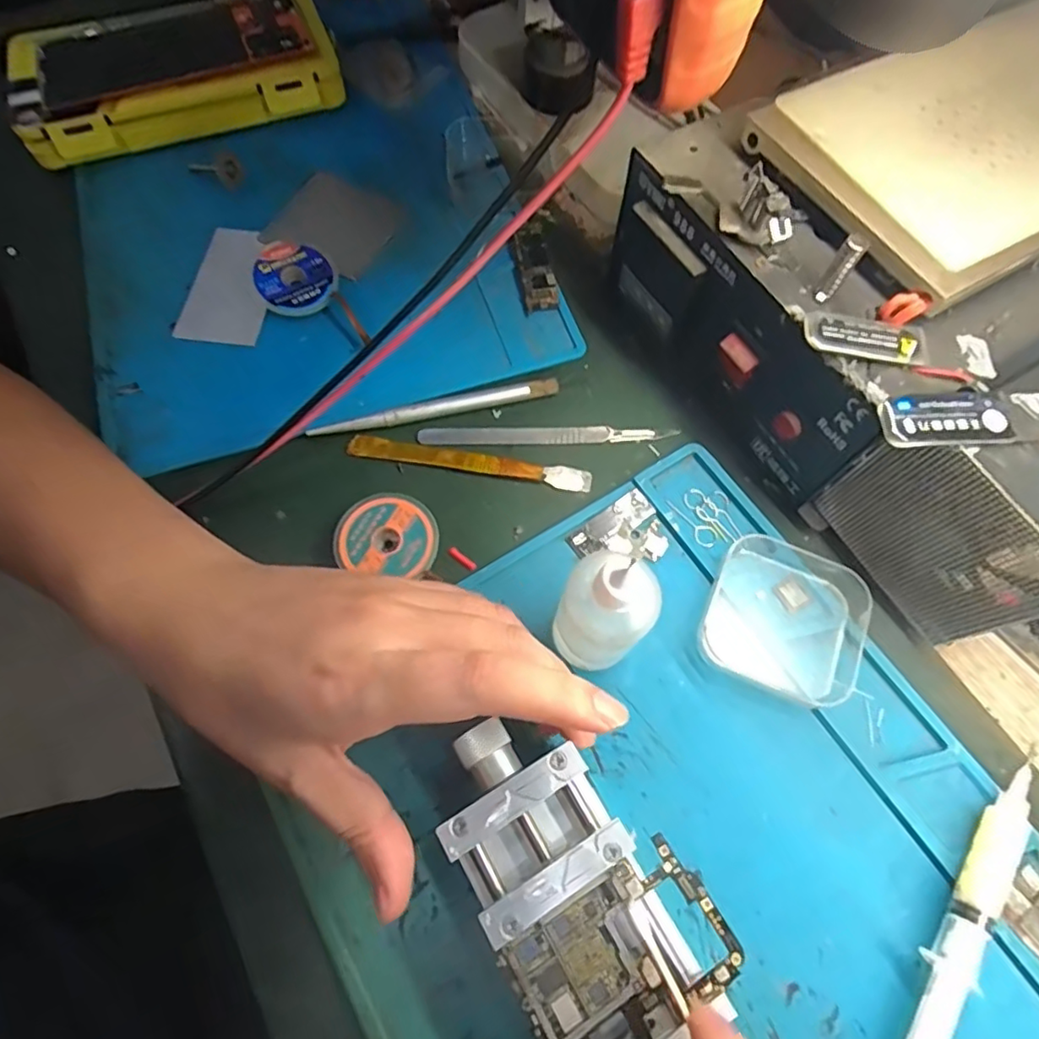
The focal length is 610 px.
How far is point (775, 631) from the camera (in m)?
0.26
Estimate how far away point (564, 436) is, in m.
0.30
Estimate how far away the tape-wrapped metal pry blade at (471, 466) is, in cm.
29.8
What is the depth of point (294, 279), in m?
0.32
